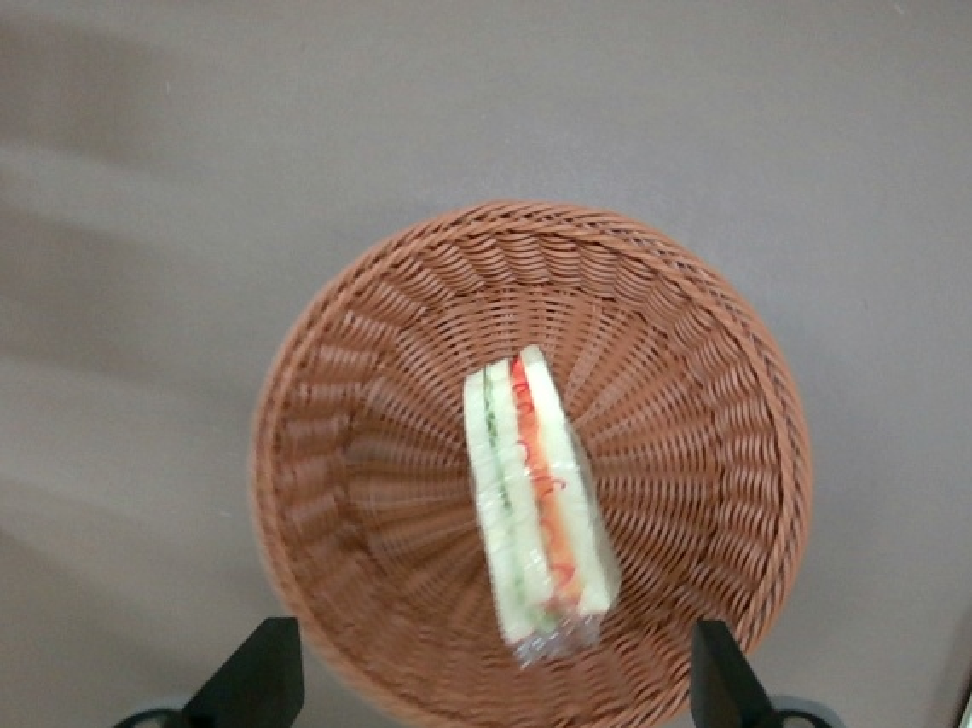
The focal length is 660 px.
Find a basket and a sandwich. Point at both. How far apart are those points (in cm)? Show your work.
Basket: at (358, 428), depth ≈ 38.6 cm
Sandwich: at (534, 503), depth ≈ 29.5 cm
Offset across the image ≈ 11.0 cm
Depth offset = 38.6 - 29.5 = 9.1 cm
Straight-line distance = √(offset across the image² + depth offset²) = √(11.0² + 9.1²) = 14.3 cm
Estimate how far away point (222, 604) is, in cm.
41.8
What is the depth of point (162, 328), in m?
0.40
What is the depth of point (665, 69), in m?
0.37
